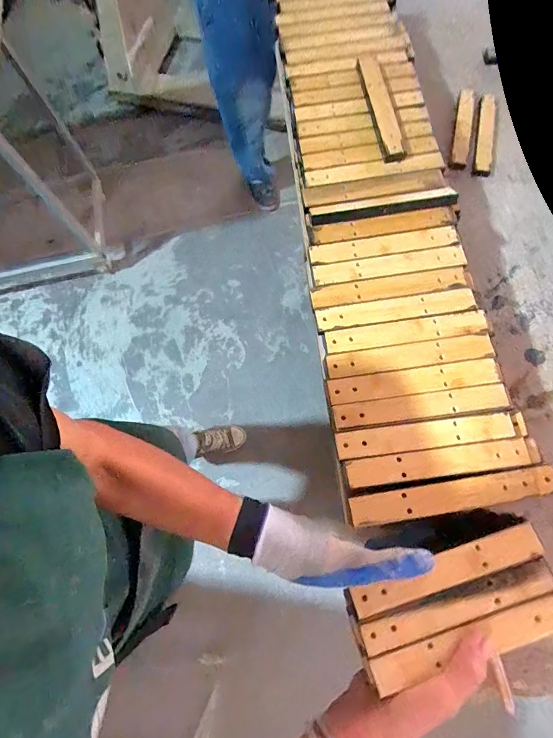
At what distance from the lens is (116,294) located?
1644 millimetres

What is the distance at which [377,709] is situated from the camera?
30.5 centimetres

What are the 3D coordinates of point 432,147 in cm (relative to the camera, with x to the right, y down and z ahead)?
(21.3, -30.2, 49.0)

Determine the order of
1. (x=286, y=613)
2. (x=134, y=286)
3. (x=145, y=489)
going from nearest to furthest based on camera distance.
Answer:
(x=145, y=489) < (x=286, y=613) < (x=134, y=286)

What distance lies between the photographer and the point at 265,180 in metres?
1.65

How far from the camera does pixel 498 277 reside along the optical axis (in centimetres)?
59.2

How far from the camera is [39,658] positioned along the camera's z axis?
0.18 meters

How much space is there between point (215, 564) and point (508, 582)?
3.682ft

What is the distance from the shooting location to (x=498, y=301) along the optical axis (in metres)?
0.58

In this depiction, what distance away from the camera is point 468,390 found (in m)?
0.38

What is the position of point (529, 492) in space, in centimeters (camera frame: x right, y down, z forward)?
(24.7, 12.1, 35.1)

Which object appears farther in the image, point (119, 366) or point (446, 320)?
point (119, 366)

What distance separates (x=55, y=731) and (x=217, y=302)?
1.47 metres

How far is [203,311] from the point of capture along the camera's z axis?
157.1 cm

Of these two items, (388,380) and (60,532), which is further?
(388,380)

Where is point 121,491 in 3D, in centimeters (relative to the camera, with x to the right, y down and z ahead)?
(-14.6, 11.5, 33.7)

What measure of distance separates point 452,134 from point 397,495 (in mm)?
667

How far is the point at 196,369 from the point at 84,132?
1.12 meters

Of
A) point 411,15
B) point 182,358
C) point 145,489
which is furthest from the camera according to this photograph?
point 182,358

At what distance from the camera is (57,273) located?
1.67 meters

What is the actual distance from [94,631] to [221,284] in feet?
4.83

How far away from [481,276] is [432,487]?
403 millimetres
